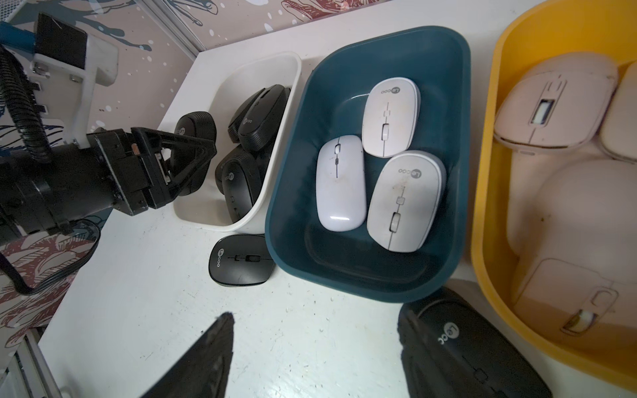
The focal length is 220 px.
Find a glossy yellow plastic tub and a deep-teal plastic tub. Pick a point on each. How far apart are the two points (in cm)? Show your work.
Glossy yellow plastic tub: pixel (562, 27), depth ≈ 18.1 cm
Deep-teal plastic tub: pixel (341, 260), depth ≈ 23.6 cm
Difference in the image plane ≈ 25.8 cm
Depth difference = 23.6 - 18.1 = 5.5 cm
Straight-line distance = √(difference in the image plane² + depth difference²) = √(25.8² + 5.5²) = 26.4 cm
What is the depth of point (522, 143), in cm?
17.2
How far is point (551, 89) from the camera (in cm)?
16.5
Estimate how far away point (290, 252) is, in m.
0.223
